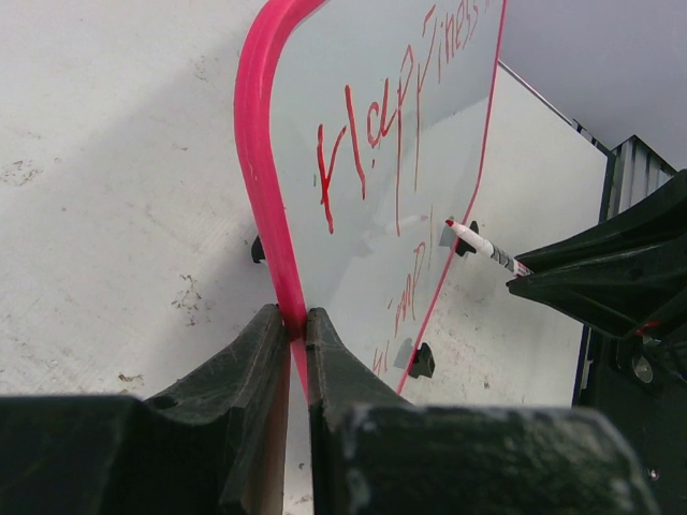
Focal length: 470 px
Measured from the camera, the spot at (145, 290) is 30.4 centimetres away.
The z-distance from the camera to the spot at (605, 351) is 49.8 centimetres.
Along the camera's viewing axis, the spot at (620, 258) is 29.4 centimetres out.
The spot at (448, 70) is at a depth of 23.9 centimetres.
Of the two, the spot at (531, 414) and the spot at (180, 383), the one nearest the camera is the spot at (531, 414).
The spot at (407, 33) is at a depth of 16.8 centimetres.
